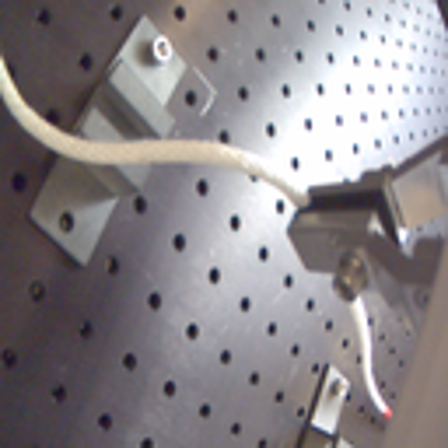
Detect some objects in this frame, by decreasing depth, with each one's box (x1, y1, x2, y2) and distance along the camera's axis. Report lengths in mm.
1. silver metal bracket: [301, 364, 350, 448]; 234 mm
2. metal screw: [150, 35, 172, 66]; 162 mm
3. silver metal bracket: [32, 18, 217, 266]; 140 mm

